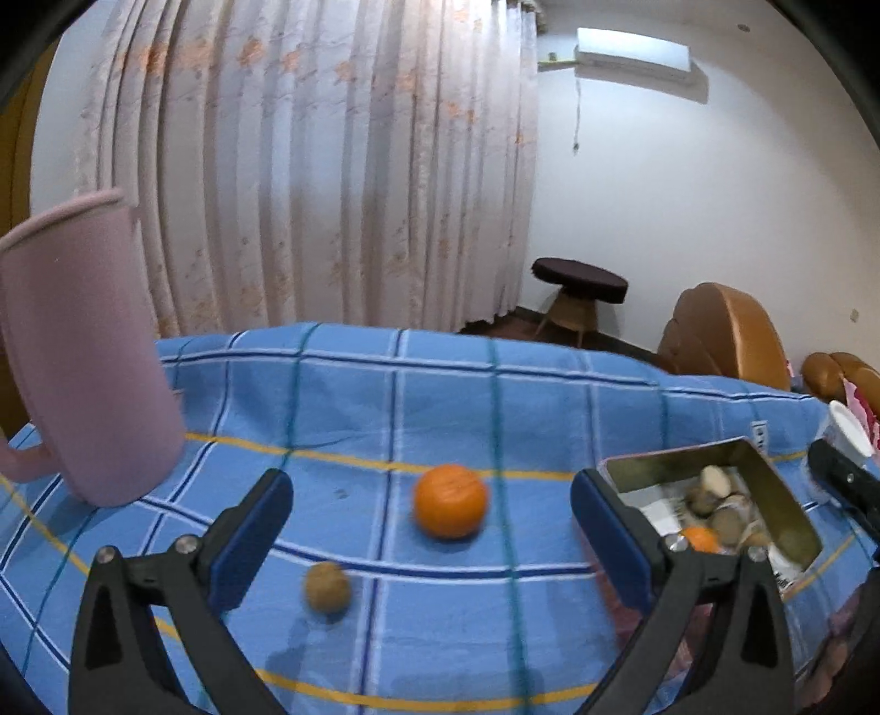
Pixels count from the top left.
the stool at pixel <584, 284> distance to camera:
66.7 in
the orange at pixel <450, 498> grip opening:
1.7 in
the orange at pixel <450, 498> camera range:
7.2 in
